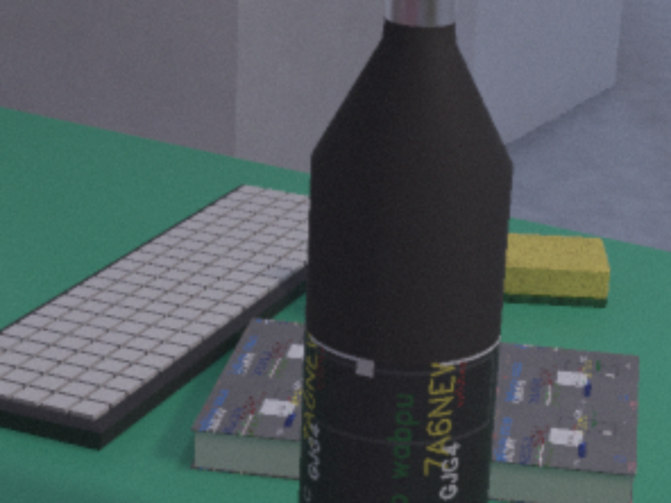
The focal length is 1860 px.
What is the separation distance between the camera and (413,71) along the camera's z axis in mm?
772

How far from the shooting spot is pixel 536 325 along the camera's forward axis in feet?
4.096

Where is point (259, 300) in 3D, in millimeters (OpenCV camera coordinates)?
(-50, 32, 1234)

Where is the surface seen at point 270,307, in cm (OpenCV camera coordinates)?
(-4.3, 3.7, 123.2)

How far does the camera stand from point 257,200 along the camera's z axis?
1.417 m

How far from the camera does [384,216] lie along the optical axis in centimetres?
77.0

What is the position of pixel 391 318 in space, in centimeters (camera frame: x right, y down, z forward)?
(2.3, 2.8, 78.5)

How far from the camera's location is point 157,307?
1208 millimetres

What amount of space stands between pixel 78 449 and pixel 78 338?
0.121m

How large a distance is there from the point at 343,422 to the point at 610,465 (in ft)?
0.795

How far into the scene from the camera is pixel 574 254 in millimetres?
1296

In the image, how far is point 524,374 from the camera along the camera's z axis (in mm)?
1109

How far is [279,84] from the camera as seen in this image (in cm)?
267.5

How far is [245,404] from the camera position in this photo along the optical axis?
3.465 ft
